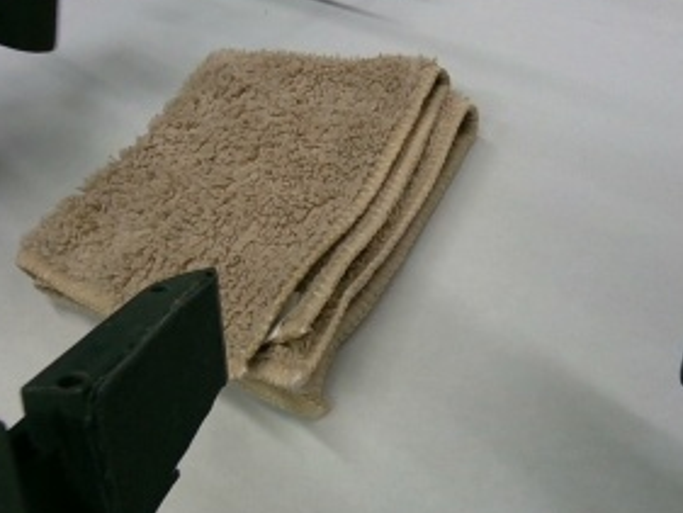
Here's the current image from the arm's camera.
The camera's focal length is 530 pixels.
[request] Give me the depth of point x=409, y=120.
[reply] 0.178 m or so.
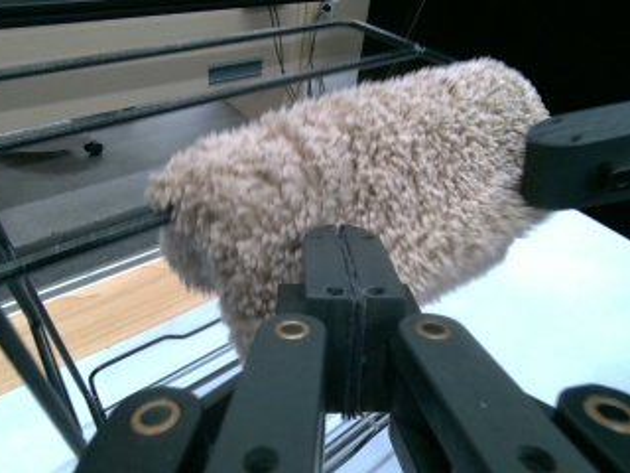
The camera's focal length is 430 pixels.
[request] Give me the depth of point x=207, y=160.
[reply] 0.092 m or so.
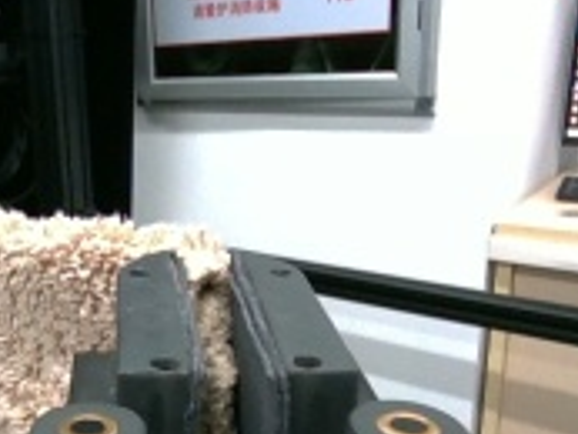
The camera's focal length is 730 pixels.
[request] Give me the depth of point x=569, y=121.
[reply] 1.611 m or so.
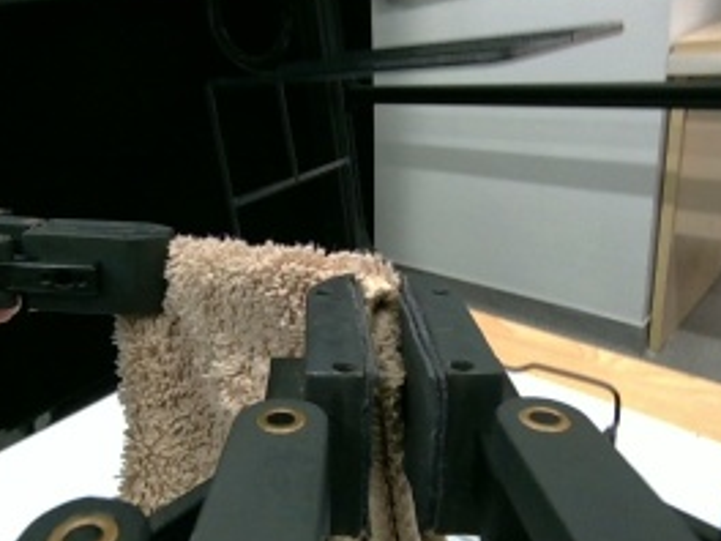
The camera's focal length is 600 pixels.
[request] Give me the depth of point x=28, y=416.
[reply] 1.456 m or so.
